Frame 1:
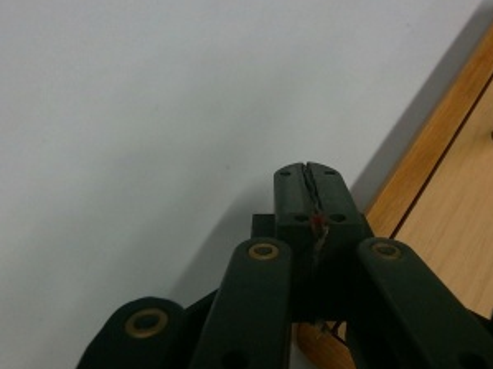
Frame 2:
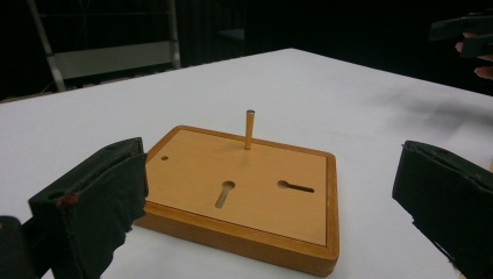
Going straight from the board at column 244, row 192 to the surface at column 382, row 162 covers 6.7 inches.
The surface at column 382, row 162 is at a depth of 10.9 inches.
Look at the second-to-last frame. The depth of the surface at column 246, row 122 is 5.3 inches.
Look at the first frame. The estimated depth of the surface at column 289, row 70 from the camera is 5.5 inches.
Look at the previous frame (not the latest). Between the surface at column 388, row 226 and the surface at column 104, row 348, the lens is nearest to the surface at column 104, row 348.
